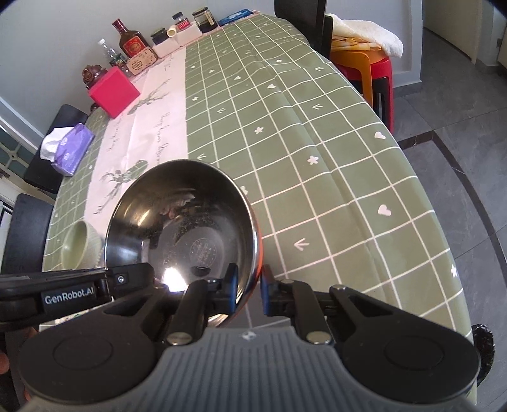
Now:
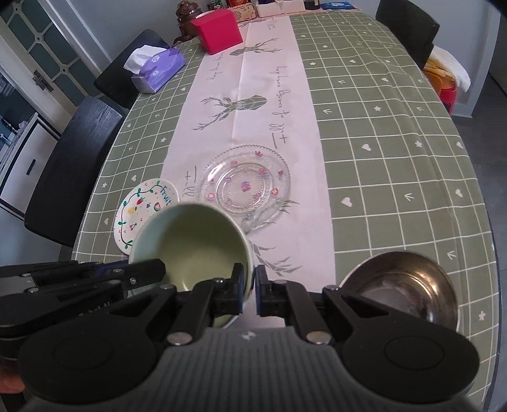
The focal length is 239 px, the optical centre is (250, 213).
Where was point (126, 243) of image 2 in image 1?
hidden
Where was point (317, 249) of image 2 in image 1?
hidden
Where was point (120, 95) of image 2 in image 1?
[49, 182]
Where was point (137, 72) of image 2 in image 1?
[52, 159]
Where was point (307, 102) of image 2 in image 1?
[182, 152]
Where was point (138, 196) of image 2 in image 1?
hidden
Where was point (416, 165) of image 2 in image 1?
[310, 193]
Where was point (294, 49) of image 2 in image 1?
[181, 88]
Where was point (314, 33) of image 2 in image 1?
[204, 58]
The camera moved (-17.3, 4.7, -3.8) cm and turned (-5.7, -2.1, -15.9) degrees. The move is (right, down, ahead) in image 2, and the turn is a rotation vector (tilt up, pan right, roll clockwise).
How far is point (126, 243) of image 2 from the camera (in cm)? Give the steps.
In image 1: hidden, so can't triangulate
Depth ≈ 37.1 cm
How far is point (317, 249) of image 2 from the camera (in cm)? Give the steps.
In image 1: hidden, so can't triangulate
Depth ≈ 29.4 cm
